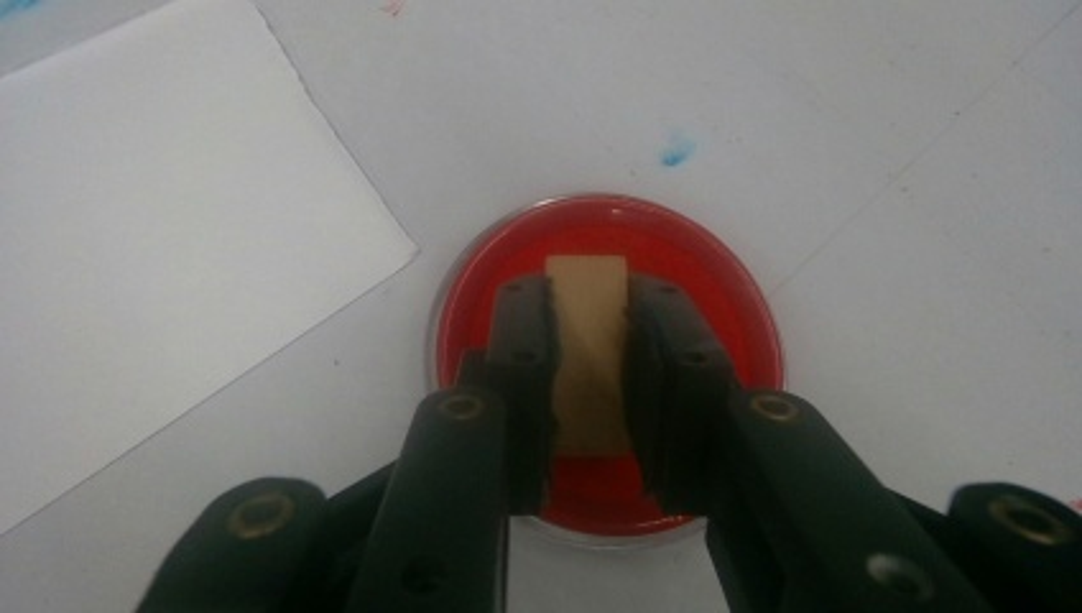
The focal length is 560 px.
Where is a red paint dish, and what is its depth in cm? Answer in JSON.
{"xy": [715, 287], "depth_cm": 12.9}
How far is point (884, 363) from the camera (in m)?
0.141
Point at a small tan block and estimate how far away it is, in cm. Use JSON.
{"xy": [588, 346], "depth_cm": 10.1}
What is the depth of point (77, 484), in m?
0.114
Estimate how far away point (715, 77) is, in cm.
16.8
